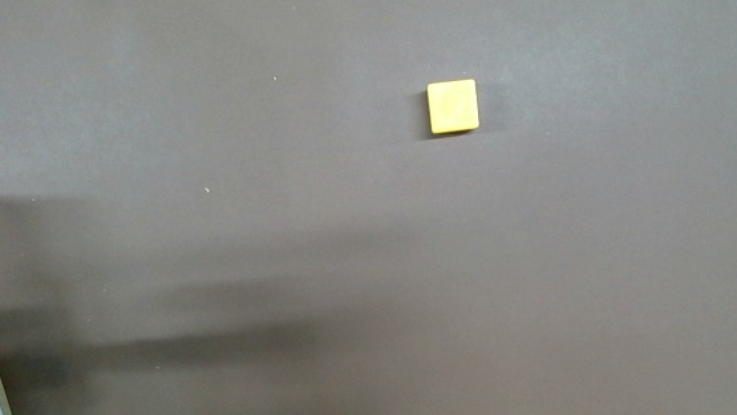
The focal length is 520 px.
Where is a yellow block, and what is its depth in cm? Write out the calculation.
Location: (453, 101)
Endpoints: (450, 81), (456, 131)
Size in pixels = √((456 − 450)² + (131 − 81)²) = 50 px
Physical size ≈ 5.1 cm
Distance = focal length × physical size / size in pixels = 520 × 5.1 / 50 = 53.0 cm
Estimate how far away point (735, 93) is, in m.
0.57
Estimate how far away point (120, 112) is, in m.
0.58
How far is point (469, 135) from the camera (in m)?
0.58
